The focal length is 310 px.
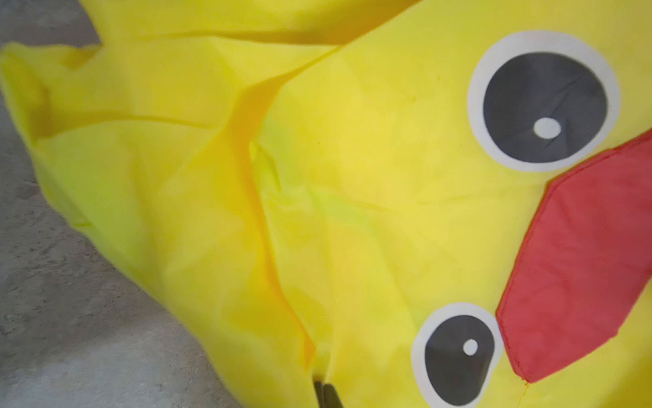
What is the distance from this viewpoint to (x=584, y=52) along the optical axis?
0.127 metres

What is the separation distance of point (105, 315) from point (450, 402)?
0.538 ft

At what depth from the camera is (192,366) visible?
0.504 ft

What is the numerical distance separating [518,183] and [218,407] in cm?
17.8

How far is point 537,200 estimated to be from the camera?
0.473 feet

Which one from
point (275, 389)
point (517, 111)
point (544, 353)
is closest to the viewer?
point (275, 389)

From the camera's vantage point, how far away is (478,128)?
0.127 m

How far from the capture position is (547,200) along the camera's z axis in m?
0.146

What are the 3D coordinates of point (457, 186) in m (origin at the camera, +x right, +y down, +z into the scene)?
(0.053, -0.006, 0.130)

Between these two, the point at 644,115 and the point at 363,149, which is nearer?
the point at 363,149

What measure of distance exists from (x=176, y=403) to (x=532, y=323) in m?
0.180

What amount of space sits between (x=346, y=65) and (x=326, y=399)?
0.304 ft

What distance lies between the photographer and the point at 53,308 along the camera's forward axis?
12.9cm

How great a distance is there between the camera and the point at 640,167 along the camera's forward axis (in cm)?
14.0

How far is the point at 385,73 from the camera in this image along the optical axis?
109 millimetres

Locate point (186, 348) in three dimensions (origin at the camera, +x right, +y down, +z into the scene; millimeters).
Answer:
(-72, 69, 153)

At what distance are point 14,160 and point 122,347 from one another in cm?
9.1

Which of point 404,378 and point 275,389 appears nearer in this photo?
point 275,389

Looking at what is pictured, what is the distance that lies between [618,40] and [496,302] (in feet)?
0.354

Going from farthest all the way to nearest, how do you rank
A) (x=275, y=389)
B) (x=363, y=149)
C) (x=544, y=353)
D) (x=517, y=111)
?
(x=544, y=353) → (x=517, y=111) → (x=363, y=149) → (x=275, y=389)

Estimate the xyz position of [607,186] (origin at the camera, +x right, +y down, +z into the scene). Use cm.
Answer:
(12.2, -0.7, 14.4)

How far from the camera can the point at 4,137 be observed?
0.125 meters

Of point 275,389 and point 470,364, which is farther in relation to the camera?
point 470,364
